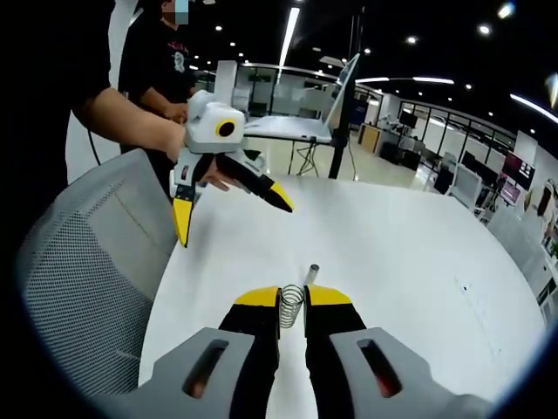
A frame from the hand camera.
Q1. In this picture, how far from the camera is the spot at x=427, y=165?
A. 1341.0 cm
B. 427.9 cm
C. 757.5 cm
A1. B.

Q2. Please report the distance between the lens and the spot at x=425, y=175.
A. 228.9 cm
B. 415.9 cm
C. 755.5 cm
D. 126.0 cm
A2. B.

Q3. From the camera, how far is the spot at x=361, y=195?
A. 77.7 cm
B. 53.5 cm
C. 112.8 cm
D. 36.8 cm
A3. B.

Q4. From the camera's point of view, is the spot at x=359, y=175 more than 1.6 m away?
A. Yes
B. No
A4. A.

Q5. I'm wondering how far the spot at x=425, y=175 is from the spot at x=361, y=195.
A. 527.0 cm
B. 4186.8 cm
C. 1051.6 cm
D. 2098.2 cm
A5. A.

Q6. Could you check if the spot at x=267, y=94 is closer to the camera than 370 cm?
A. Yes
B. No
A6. B.

